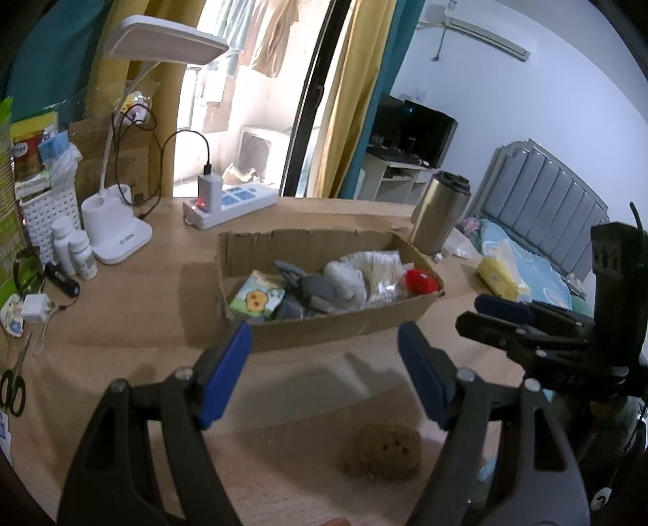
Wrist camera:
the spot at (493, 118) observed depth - 4.8 ft
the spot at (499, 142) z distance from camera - 5.1 ft
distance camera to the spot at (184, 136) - 6.0 ft
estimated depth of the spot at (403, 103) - 5.0 ft
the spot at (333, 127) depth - 3.0 ft
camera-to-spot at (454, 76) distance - 4.8 ft
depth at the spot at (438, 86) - 5.2 ft
